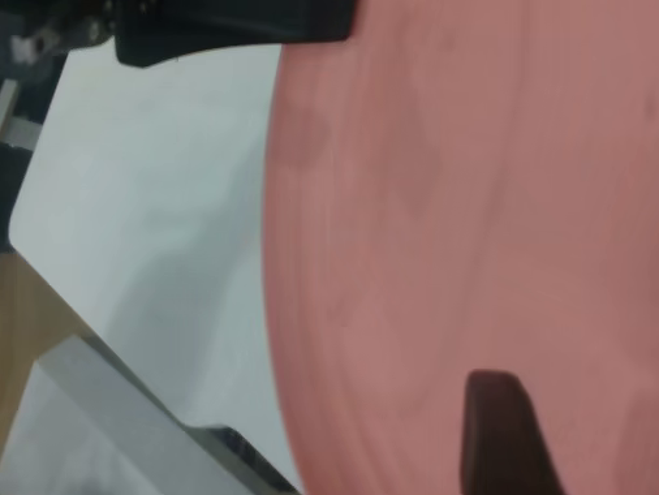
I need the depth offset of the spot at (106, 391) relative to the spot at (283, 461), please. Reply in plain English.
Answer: Close to 69.9 cm.
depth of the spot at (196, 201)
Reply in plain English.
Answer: About 54.9 cm.
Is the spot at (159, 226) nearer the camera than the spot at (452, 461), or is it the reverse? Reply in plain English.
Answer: The spot at (452, 461) is in front.
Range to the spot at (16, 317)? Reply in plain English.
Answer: It's roughly 202.8 cm from the lens.
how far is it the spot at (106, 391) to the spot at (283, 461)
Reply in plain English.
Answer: My estimate is 76.3 cm.
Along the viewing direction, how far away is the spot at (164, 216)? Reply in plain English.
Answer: I'd estimate 57.3 cm.
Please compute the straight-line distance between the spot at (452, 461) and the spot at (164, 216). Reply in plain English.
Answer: Around 38.0 cm.
